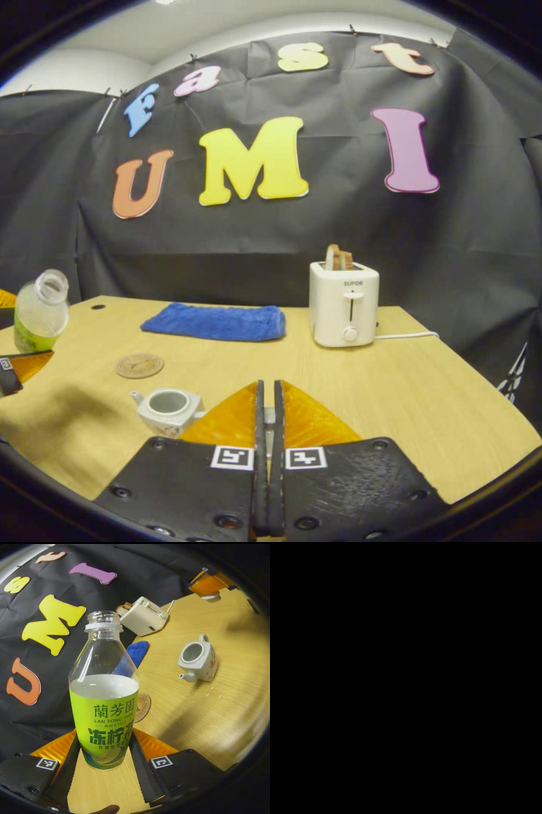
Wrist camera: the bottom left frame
[request] the camera and the spot at pixel (166, 704) more than 11 centimetres apart?
[reply] yep
[request] Which one is more in the foreground, the white teapot at (197, 660) or the spot at pixel (20, 606)?
[reply] white teapot at (197, 660)
[request] In terms of depth, which comes first from the camera: the spot at pixel (109, 692) or the round coaster at (143, 706)?
[reply] spot at pixel (109, 692)
[request] Quick one: the spot at pixel (111, 720) nearer the lens than the spot at pixel (56, 616)?
[reply] yep
[request] What is the distance between the white teapot at (197, 660) and the spot at pixel (117, 712), measured point to point (cm)? No need to be exact.
[reply] 15
